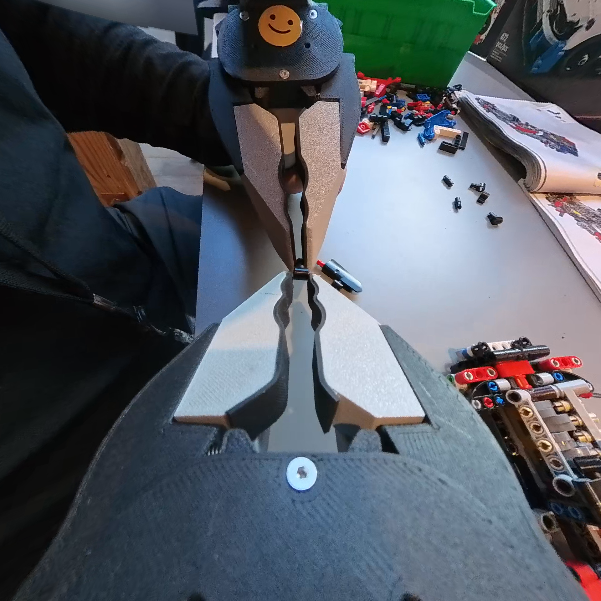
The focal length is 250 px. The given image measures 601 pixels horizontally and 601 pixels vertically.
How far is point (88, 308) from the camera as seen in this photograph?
166 mm

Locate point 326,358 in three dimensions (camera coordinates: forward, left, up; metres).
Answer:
(0.081, -0.009, -0.019)

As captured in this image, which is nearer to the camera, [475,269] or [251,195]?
[251,195]

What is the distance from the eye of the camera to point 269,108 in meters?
0.165

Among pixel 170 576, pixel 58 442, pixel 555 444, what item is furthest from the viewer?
pixel 58 442

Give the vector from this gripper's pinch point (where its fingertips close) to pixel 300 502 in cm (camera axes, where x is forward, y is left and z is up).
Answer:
(-10.7, -0.1, -5.1)

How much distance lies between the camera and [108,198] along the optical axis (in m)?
0.930

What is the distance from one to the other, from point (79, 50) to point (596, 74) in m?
0.717

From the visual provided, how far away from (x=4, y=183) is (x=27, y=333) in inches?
3.32

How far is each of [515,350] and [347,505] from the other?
0.545ft

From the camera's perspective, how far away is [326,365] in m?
0.079

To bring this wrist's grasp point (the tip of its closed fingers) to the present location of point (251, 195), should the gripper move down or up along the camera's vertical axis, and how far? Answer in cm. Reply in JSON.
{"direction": "up", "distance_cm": 4.8}

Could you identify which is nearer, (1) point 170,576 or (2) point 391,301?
(1) point 170,576

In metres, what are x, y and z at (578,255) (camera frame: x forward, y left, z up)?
(0.254, -0.279, 0.045)

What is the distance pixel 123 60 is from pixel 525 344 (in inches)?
15.69

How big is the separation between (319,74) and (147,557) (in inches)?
8.16

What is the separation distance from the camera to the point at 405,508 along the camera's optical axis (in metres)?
0.045

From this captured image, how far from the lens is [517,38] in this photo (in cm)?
49.5

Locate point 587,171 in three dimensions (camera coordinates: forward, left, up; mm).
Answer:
(299, -340, 153)

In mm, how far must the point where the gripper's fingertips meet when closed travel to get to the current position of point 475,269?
186

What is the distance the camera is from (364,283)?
0.216 metres

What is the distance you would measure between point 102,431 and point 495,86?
30.64 inches

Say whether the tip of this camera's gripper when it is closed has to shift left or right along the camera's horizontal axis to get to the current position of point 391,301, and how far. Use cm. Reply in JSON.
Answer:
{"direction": "right", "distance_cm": 7.6}

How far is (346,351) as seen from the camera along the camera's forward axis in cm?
8.4

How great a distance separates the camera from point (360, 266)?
8.87 inches

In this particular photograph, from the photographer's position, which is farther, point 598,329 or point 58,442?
point 598,329

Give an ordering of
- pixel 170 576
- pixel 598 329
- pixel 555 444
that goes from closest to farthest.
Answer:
1. pixel 170 576
2. pixel 555 444
3. pixel 598 329
